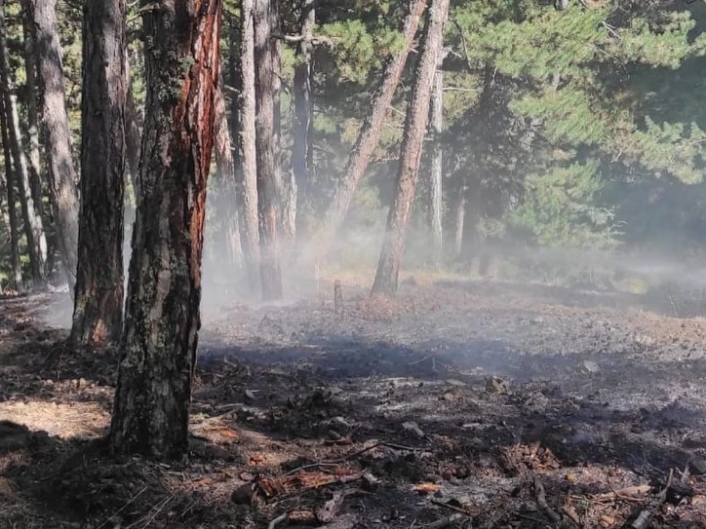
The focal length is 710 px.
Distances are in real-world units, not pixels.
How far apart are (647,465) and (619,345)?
6394 millimetres

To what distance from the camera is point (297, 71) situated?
78.1 ft

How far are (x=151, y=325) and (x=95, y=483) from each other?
111cm

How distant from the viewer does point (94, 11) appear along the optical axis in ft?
28.5

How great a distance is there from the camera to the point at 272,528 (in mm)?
4438

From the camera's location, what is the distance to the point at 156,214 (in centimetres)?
498

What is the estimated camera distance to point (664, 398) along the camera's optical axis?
8.13 m

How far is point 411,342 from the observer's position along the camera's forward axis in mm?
12328

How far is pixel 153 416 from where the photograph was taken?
516cm

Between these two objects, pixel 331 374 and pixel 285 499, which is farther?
pixel 331 374

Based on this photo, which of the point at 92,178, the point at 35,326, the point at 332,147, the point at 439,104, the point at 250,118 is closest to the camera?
the point at 92,178

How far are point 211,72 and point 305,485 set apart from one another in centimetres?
302

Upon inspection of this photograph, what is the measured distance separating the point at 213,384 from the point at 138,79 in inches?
774

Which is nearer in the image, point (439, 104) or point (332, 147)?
point (439, 104)

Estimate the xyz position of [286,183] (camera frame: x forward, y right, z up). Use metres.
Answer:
(26.47, -2.50, 3.03)

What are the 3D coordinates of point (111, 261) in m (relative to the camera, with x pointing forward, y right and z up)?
(9.04, -3.09, 0.04)

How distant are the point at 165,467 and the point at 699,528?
145 inches

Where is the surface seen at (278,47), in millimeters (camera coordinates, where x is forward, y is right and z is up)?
(18328, -1935, 5640)

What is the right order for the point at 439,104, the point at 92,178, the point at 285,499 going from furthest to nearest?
the point at 439,104
the point at 92,178
the point at 285,499

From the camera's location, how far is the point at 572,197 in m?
26.5

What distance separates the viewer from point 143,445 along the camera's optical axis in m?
5.19

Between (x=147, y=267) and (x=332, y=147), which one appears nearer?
(x=147, y=267)

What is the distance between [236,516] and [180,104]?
9.21 ft
